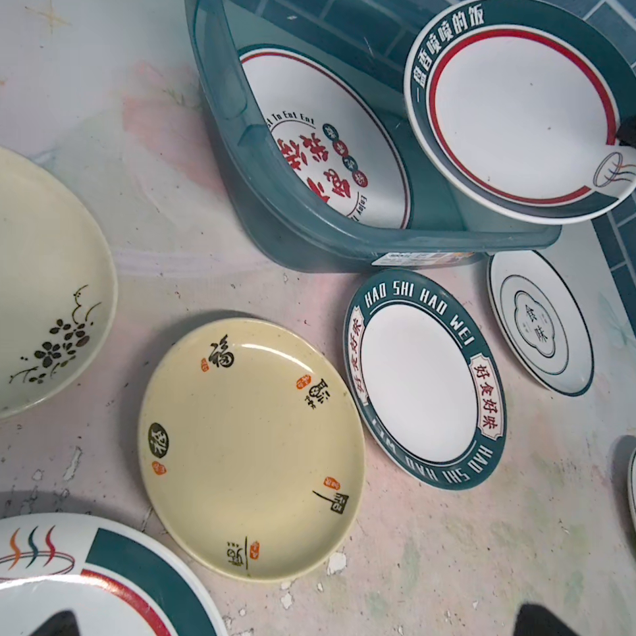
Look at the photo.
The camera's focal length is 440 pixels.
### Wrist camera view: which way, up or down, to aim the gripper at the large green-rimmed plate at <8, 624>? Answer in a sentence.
Move down in the image.

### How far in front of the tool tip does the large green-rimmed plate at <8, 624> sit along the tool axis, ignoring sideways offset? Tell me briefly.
0.063 metres along the approach axis.

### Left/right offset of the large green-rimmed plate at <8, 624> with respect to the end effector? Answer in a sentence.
That's 0.128 metres left.

